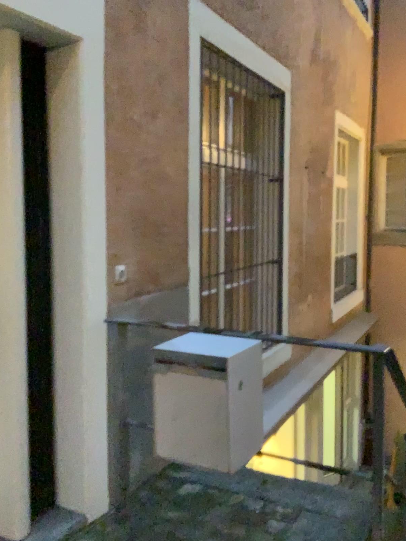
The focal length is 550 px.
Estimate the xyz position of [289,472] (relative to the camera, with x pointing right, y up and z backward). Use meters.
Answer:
(0.46, -1.07, -2.95)

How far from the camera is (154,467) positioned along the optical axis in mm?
2871

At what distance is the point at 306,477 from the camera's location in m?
2.88

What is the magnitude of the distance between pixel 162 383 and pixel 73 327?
0.61 m

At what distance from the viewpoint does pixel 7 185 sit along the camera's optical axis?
2.10 m

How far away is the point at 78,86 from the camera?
226 cm

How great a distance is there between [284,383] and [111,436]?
2176 millimetres

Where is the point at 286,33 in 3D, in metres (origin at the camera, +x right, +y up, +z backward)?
(0.70, 1.98, -4.45)

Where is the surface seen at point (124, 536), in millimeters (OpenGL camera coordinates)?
(-324, -1091, -2308)

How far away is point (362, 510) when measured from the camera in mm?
2496

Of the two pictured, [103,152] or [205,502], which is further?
[205,502]

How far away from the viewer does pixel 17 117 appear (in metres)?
2.09

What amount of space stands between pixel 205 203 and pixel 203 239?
22 centimetres

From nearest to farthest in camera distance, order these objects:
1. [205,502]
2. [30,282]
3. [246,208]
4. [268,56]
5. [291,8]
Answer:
[30,282] → [205,502] → [246,208] → [268,56] → [291,8]

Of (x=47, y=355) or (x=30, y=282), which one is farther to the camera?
(x=47, y=355)

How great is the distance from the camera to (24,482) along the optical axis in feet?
7.62

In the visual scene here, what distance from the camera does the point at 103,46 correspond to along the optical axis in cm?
234

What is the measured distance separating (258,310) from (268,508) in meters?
1.81

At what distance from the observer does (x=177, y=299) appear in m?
3.05

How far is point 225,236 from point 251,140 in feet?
2.66

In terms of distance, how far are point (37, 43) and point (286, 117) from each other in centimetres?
272

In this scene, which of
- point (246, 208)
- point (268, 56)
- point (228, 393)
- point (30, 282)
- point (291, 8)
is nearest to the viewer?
point (228, 393)

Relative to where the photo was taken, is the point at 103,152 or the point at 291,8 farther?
the point at 291,8
